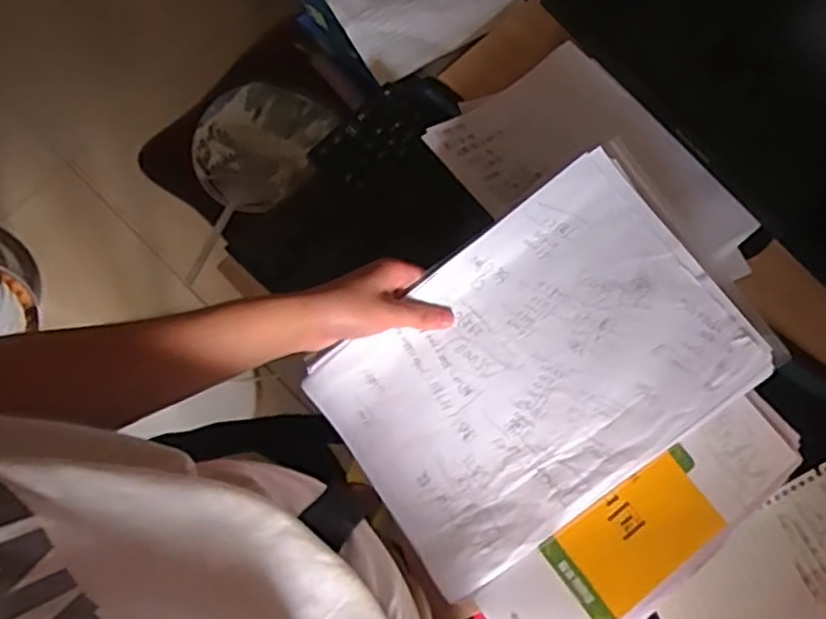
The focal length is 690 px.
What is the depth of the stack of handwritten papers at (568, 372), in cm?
54.0
